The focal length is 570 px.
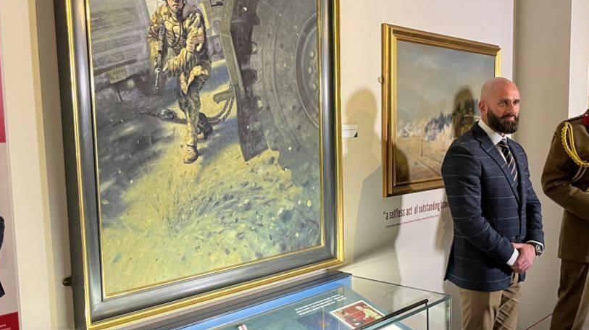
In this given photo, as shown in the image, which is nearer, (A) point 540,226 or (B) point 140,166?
(B) point 140,166

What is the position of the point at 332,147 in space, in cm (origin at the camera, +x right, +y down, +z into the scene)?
(19, -8, 277)

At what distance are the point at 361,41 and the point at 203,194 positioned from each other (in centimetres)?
132

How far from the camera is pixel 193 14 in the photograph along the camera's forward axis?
2148mm

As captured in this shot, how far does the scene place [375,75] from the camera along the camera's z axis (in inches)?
123

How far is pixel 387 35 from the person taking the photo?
315 centimetres

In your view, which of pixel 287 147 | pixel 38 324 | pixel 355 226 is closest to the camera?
pixel 38 324

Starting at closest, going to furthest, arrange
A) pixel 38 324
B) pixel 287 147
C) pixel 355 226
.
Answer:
pixel 38 324 < pixel 287 147 < pixel 355 226

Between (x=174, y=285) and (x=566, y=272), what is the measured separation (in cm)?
266

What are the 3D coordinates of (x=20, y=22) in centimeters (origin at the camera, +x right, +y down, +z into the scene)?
(-84, -44, 177)

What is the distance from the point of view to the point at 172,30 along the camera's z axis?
2080mm

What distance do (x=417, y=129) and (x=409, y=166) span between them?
0.75 ft

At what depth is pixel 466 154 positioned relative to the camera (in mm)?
2945

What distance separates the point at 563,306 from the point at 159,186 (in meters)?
2.81

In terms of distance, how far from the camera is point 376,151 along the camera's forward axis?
10.4ft

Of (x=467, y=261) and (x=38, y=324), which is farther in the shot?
(x=467, y=261)

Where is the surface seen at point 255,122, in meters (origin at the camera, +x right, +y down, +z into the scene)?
(-0.16, -0.18, 2.40)

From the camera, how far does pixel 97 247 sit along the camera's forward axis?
1893mm

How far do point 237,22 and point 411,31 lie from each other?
1384mm

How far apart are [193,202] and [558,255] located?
102 inches

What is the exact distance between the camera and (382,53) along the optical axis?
315 centimetres

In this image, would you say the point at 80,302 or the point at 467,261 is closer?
the point at 80,302

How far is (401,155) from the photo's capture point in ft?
10.9
